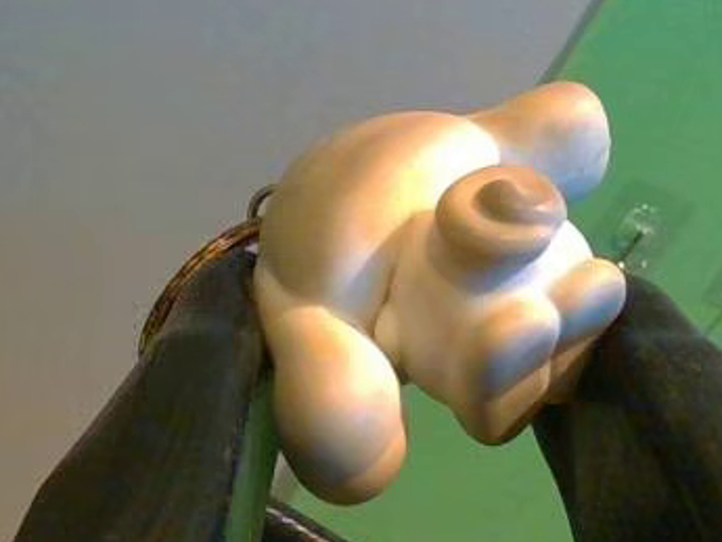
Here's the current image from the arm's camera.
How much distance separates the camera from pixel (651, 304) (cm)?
Somewhere near 8.3cm.
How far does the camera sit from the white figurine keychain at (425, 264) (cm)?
Around 8.2cm.
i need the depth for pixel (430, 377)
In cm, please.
Depth: 8.4cm.
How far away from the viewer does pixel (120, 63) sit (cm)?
Roughly 37.8cm from the viewpoint.
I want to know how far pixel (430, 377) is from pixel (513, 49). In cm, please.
Roughly 35.0cm in a straight line.
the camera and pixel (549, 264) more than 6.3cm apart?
yep
